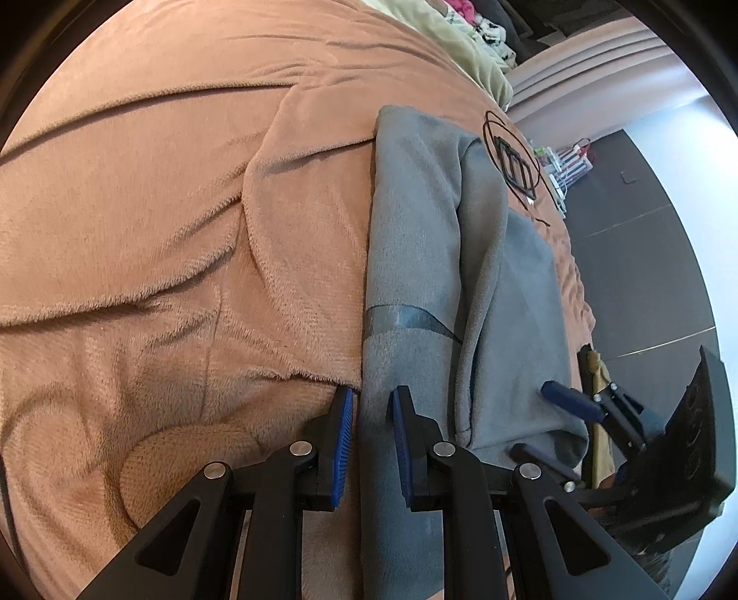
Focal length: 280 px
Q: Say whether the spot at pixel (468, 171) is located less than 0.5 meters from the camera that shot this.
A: Yes.
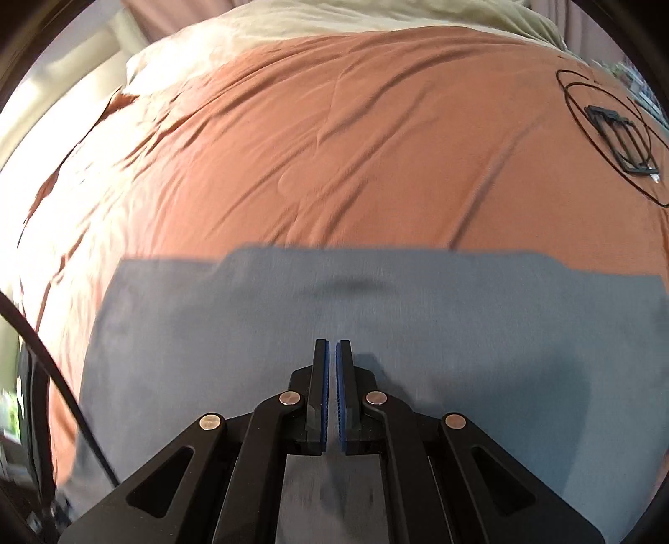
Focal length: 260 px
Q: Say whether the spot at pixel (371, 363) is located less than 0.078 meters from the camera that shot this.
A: No.
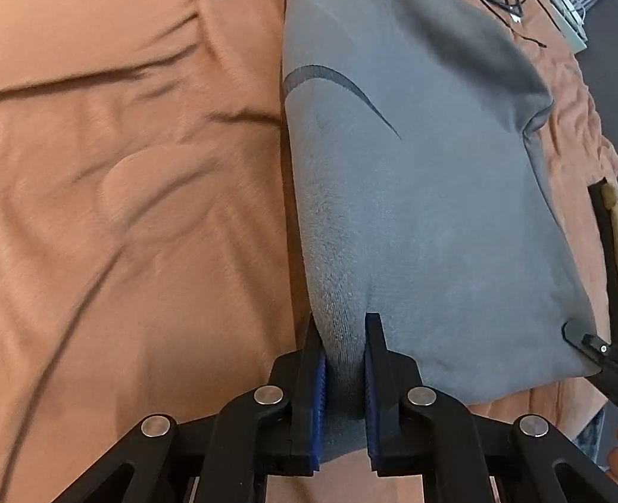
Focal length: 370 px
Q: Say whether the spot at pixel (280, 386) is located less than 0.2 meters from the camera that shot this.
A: Yes.
